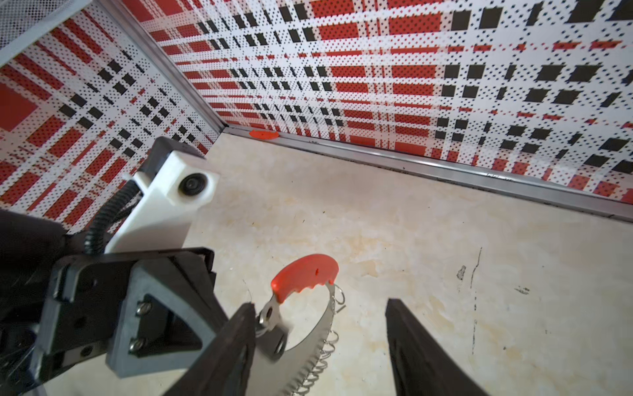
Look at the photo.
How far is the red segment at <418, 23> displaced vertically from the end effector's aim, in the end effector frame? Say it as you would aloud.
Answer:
Up by one hundred forty-three millimetres
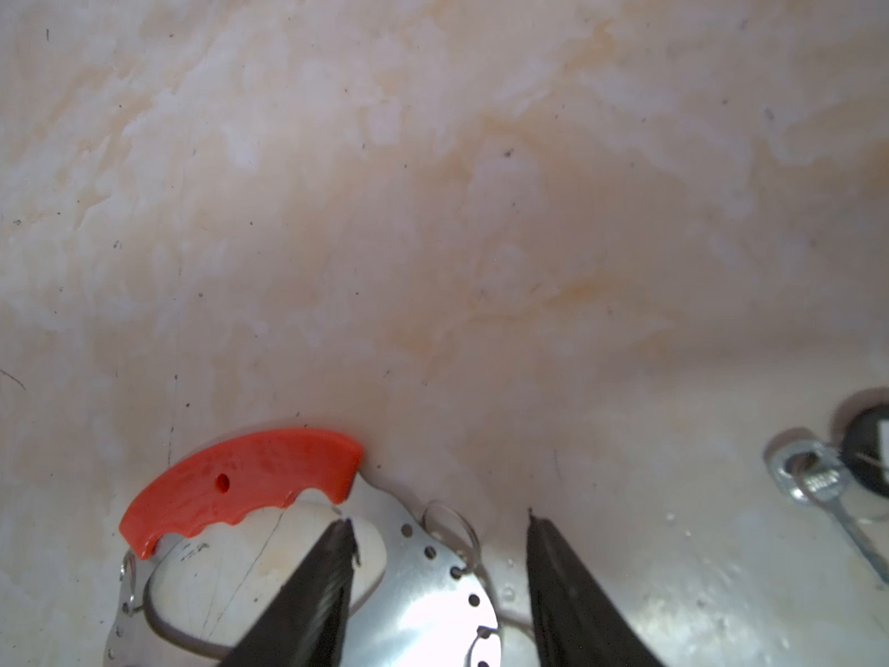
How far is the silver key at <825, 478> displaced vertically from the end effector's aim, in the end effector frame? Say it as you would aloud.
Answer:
Up by fourteen millimetres
